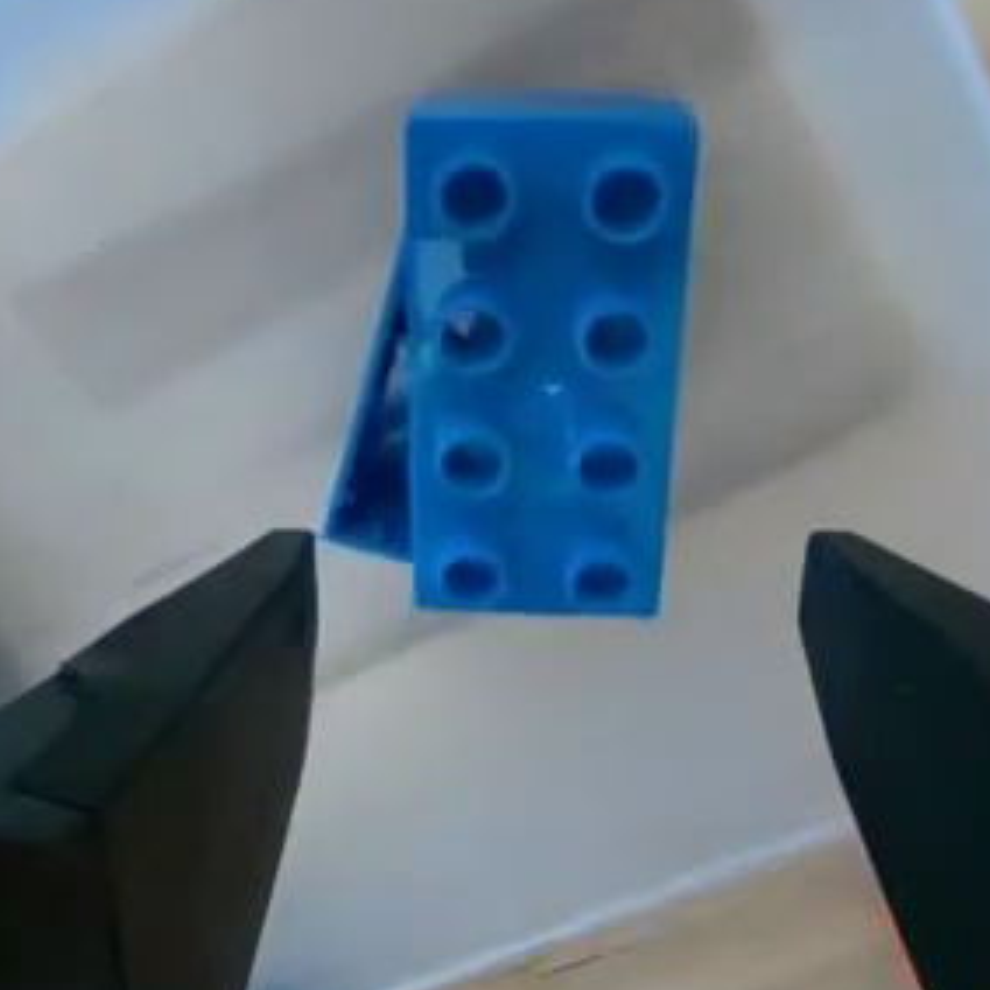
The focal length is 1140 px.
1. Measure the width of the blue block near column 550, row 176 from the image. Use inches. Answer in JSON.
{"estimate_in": 1.2}
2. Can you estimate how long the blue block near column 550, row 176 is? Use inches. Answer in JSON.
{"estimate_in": 2.4}
